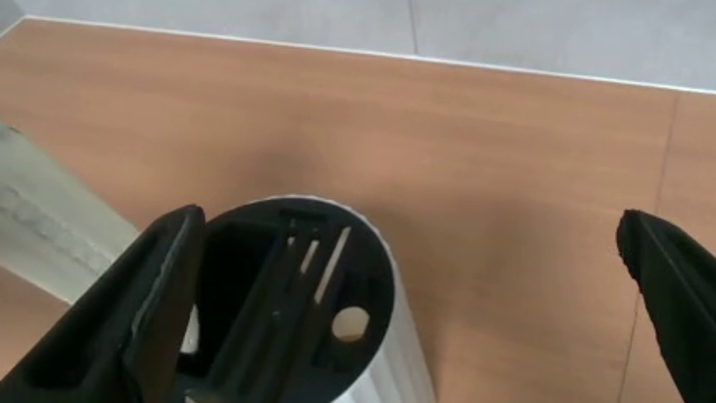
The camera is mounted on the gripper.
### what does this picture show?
a white ribbed cylindrical container with a black slotted top on a wood-look surface, with dark gripper fingers at the edges of the view.

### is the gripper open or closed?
open

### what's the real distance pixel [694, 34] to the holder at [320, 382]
The distance is about 52.0 cm.

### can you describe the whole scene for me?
a camera looks down at a brown wood-look surface with a pale grey area beyond its far edge. near the bottom is a round white ribbed container with a black top that has slots and holes in it, and a pale whitish piece comes in from the left. dark gripper fingers reach in from both sides.

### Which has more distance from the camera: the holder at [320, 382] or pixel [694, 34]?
Pixel [694, 34] is deeper.

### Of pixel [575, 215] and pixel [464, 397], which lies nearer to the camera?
Looks like pixel [464, 397].

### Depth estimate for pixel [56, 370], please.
Maybe 8.5 cm.

